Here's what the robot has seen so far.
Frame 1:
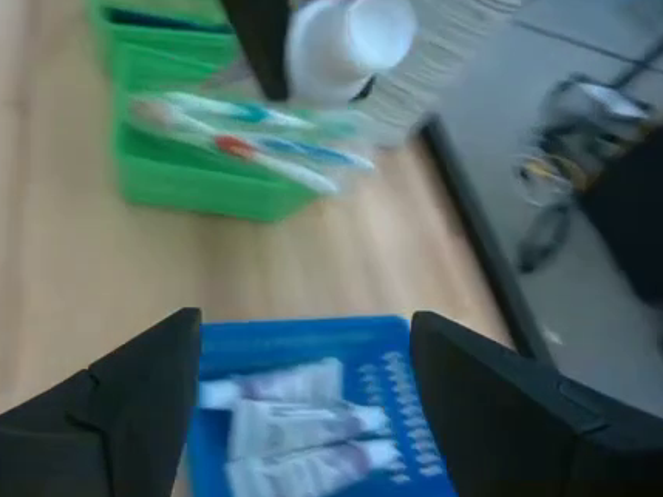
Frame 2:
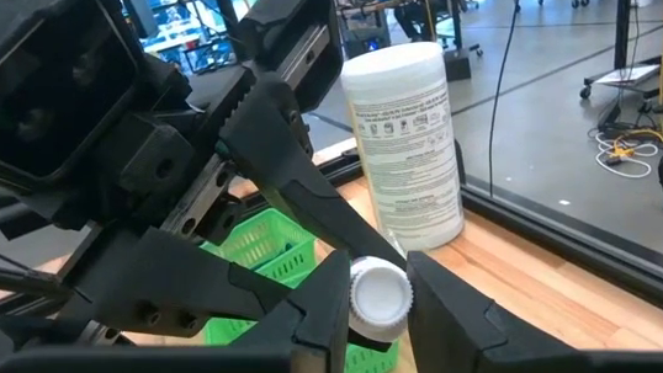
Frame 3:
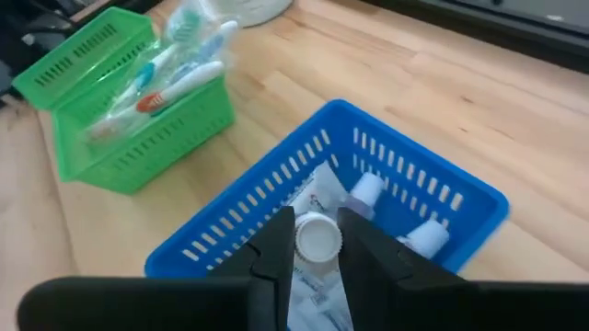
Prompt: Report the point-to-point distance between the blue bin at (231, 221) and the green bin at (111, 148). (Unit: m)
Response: Approx. 0.12 meters.

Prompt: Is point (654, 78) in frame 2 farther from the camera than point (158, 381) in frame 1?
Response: Yes.

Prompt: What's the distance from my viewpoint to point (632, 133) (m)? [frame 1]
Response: Approx. 2.82 meters.

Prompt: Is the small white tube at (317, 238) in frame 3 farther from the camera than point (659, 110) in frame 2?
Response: No.

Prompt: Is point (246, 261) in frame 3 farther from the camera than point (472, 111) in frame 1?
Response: No.

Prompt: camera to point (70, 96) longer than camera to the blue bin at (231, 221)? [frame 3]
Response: Yes.

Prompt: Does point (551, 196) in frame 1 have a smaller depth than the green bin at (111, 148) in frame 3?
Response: No.

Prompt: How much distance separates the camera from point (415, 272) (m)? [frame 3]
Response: Approx. 0.06 meters.

